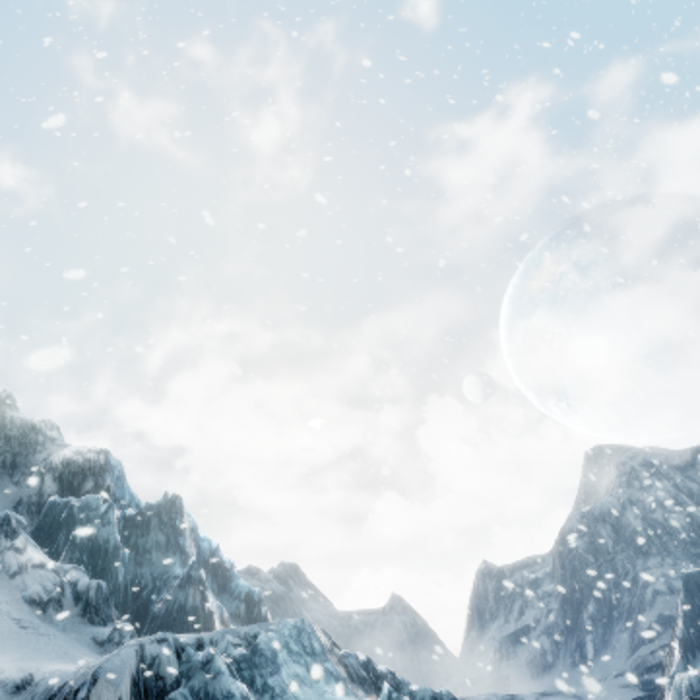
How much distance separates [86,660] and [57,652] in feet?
3.41

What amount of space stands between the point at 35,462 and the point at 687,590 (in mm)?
42243

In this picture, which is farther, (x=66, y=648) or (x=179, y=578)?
(x=179, y=578)

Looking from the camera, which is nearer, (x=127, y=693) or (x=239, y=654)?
(x=127, y=693)

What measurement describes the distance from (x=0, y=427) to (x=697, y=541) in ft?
264

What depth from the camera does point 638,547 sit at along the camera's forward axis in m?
84.7

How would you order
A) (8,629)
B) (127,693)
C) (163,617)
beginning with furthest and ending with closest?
1. (163,617)
2. (8,629)
3. (127,693)

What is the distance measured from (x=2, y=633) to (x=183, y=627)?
26.6ft

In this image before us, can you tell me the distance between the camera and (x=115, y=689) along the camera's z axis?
1158 centimetres

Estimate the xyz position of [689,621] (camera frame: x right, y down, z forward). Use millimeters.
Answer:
(20811, 17124, 42156)

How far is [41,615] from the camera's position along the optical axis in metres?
21.9

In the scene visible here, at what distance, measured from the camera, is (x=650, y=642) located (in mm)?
69231

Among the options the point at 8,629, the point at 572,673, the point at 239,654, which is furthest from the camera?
the point at 572,673

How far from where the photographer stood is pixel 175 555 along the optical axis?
99.4 feet

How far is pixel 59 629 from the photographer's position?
21578 millimetres

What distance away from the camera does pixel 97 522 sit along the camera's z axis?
95.3 feet

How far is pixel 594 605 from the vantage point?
83559 mm

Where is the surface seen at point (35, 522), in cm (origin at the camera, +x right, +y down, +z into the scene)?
(-1639, 894, 3021)

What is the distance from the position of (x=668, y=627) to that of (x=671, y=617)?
1.18 metres

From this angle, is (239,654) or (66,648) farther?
(66,648)

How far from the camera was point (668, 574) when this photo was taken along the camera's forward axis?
7837 cm

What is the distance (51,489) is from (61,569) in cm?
768

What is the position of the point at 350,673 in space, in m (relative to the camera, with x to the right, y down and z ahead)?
(-0.15, 7.93, 15.31)
